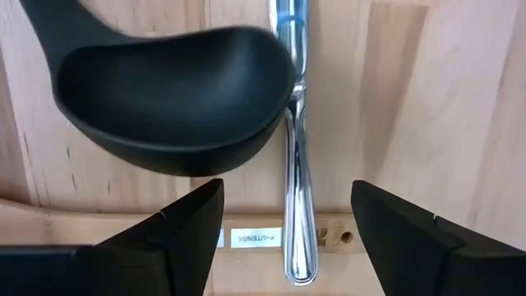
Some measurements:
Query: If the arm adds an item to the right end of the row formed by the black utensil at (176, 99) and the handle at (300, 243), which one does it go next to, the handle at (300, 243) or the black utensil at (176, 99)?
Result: the handle
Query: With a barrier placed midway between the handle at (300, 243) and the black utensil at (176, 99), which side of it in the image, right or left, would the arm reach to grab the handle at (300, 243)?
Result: right
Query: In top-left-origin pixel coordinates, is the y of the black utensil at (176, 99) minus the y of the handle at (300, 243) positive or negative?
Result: negative
